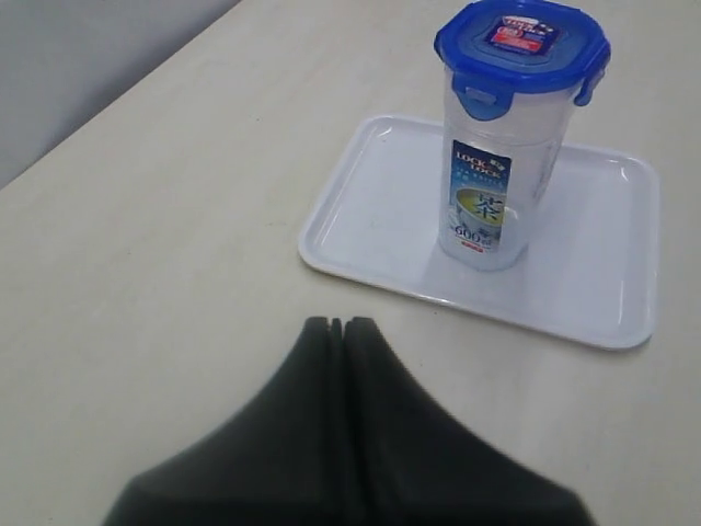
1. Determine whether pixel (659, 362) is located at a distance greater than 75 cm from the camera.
no
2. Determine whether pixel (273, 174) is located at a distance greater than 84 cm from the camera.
no
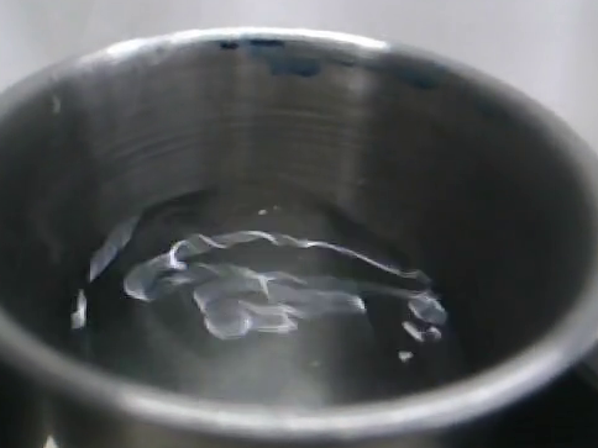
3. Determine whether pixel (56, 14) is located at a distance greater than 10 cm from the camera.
yes
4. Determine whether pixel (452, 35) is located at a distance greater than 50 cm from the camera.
no
